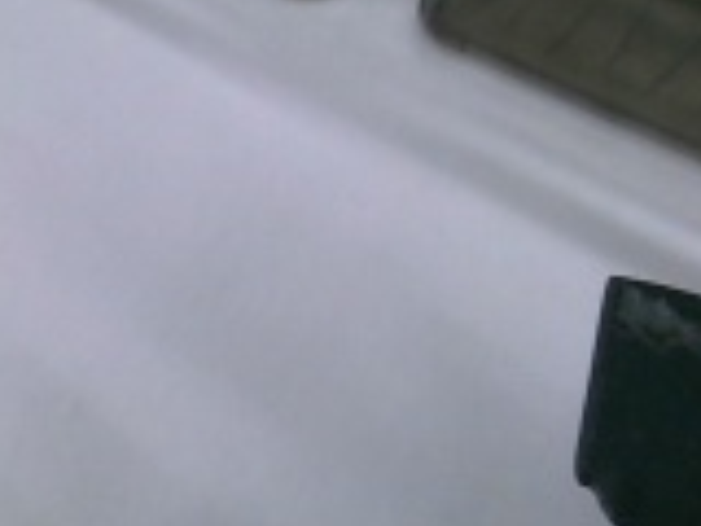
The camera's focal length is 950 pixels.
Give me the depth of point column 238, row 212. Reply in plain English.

The scene depth at point column 238, row 212 is 17.9 cm.

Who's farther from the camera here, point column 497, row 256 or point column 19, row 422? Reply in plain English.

Out of point column 497, row 256 and point column 19, row 422, the one further from the camera is point column 497, row 256.

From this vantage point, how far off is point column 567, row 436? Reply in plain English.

The distance from the camera to point column 567, row 436 comes out to 15.7 cm.

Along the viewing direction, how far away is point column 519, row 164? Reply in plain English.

From the lens, point column 519, row 164 is about 19.3 cm away.

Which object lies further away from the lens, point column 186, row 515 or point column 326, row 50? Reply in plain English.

For point column 186, row 515 versus point column 326, row 50, the deeper object is point column 326, row 50.

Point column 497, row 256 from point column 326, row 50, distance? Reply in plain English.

The straight-line distance between point column 497, row 256 and point column 326, row 50 is 6.3 cm.

